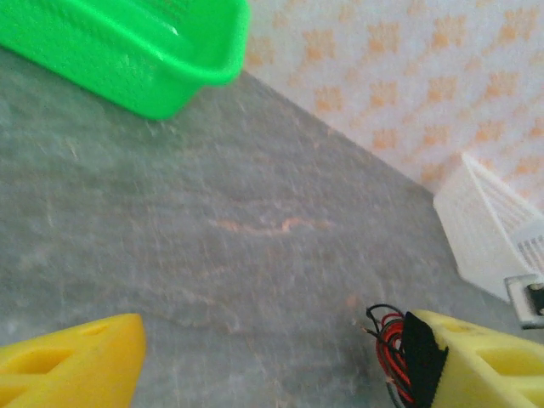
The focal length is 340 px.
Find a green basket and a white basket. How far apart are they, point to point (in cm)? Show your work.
Green basket: pixel (144, 54), depth: about 26.1 cm
White basket: pixel (494, 229), depth: about 52.0 cm
Gap in the image plane: about 47.8 cm
Depth gap = 52.0 - 26.1 = 25.9 cm
Straight-line distance = sqrt(gap in the image plane^2 + depth gap^2) = sqrt(47.8^2 + 25.9^2) = 54.4 cm
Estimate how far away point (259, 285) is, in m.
0.318
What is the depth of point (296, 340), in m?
0.307
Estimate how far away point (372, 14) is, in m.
0.472
